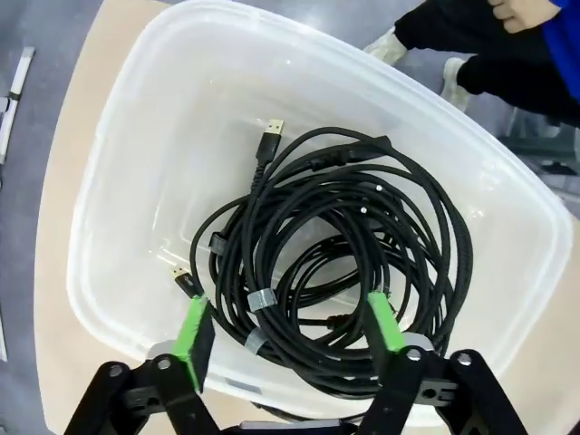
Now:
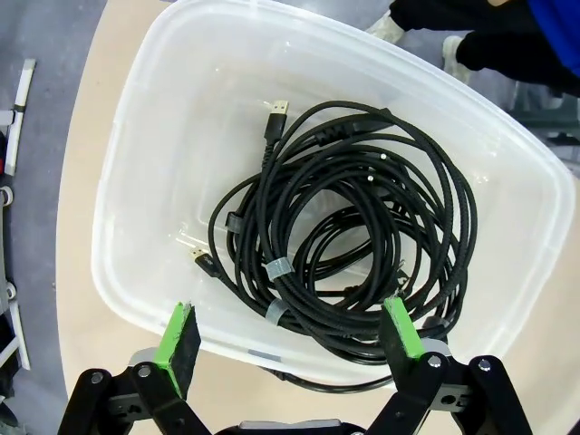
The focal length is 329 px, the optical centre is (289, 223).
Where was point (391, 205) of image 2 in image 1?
[381, 236]
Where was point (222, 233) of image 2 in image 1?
[205, 253]
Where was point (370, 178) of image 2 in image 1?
[363, 209]
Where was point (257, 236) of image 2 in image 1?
[241, 260]
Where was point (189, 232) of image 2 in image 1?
[171, 249]
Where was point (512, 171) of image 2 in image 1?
[509, 208]
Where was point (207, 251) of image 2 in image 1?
[189, 271]
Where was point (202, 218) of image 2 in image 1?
[185, 236]
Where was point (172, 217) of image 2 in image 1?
[154, 233]
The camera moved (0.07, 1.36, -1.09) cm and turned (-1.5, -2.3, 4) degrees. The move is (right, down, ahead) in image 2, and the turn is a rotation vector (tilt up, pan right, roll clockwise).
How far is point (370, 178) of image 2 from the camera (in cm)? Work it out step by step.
In image 1: (363, 209)
Lens distortion: small
Corrected for the turn = (363, 209) rotated by (1.5, 2.3, -4) degrees = (376, 195)
Disparity in y = 195 - 178 = 17 px
Pixels from centre = 195 - 223 = -28 px
Depth = (focal length · move down - pixels from centre · move ahead) / disparity = (329 · 1.36 - (-28) · (-1.09)) / 17 = (447.44 - 30.52) / 17 = 416.92 / 17 = 24.5 cm
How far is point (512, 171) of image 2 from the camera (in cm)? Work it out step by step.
In image 1: (509, 208)
Lens distortion: too large to triangulate
Estimated depth ≈ 24.4 cm
